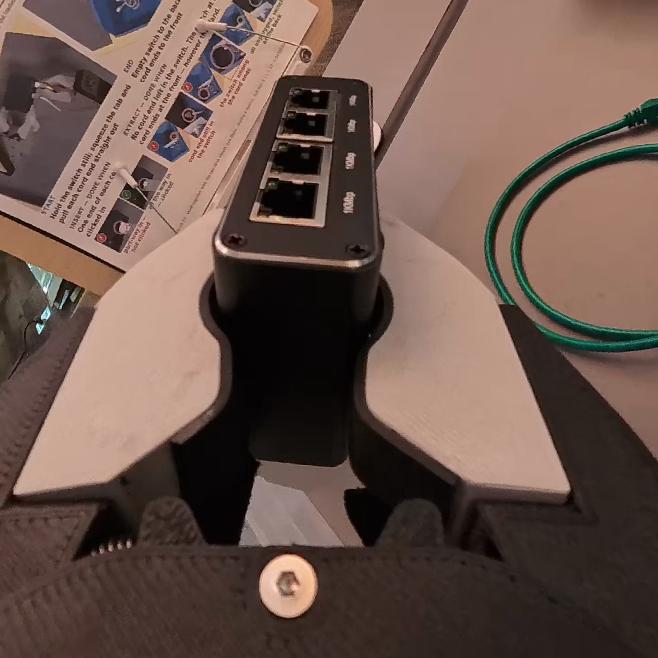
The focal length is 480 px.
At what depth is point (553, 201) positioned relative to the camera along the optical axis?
14.35 inches

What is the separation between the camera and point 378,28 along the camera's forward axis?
0.552 m

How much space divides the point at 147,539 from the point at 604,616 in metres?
0.050

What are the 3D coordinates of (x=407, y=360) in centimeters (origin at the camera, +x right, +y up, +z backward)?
(1.3, -0.4, -8.4)

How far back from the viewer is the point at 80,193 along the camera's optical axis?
0.370 m

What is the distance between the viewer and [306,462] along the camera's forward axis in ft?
0.388

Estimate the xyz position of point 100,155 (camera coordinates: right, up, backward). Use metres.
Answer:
(-0.188, 0.143, -0.366)

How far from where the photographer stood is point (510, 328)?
91 millimetres

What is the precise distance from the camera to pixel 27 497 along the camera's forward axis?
0.211ft

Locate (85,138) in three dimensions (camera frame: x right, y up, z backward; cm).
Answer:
(-19.7, 15.4, -35.8)

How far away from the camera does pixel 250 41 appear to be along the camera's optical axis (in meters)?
0.376

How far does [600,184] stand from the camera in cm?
34.7

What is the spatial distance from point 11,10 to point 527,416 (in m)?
0.434

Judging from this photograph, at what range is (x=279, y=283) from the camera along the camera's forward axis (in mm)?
81
